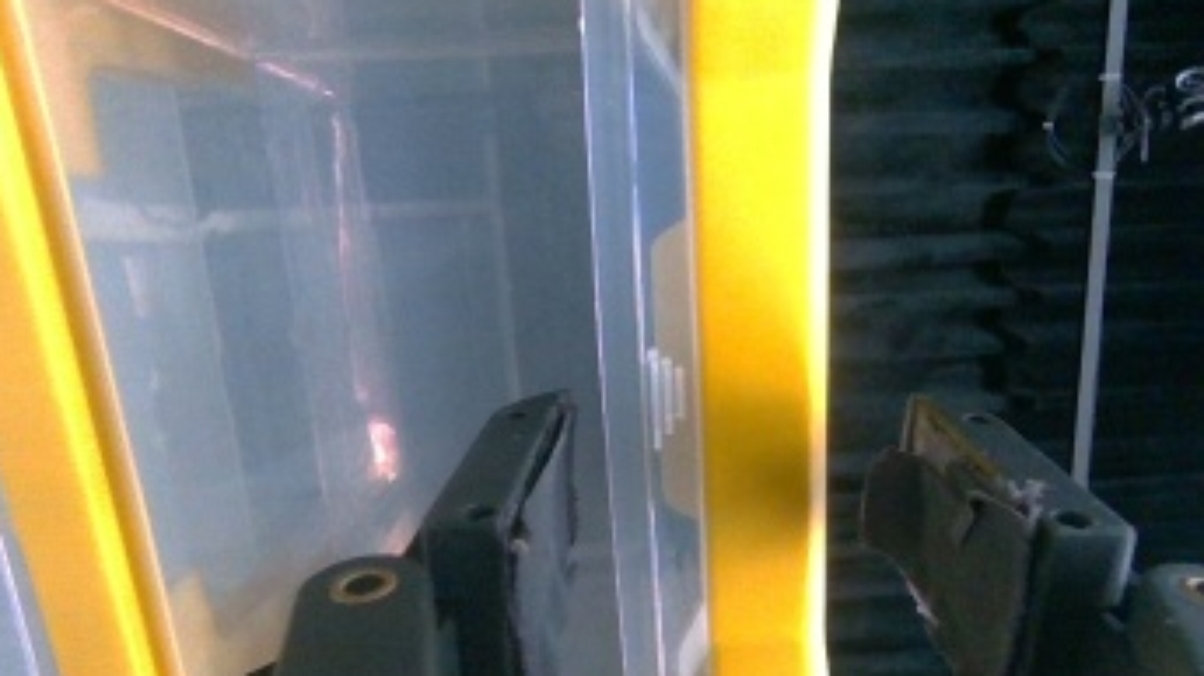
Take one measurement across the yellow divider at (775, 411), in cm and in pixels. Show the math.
Physical span ≈ 1.6 cm
Endpoints: (705, 411), (824, 411)
Span in the image = 824 - 705 = 119 px
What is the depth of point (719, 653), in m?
0.11
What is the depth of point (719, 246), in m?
0.10
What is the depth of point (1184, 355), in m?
2.04
